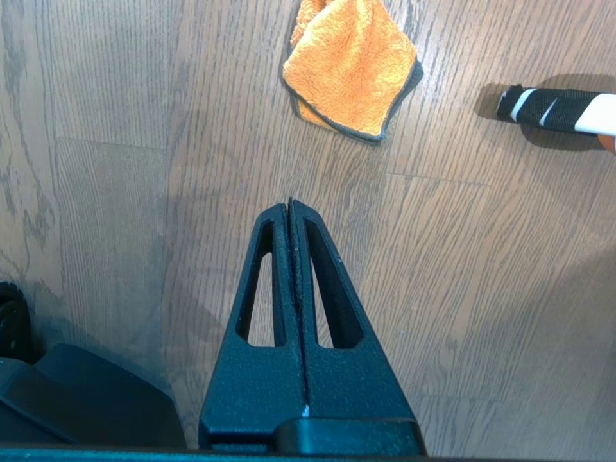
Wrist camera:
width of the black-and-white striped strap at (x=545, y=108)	3.4 centimeters
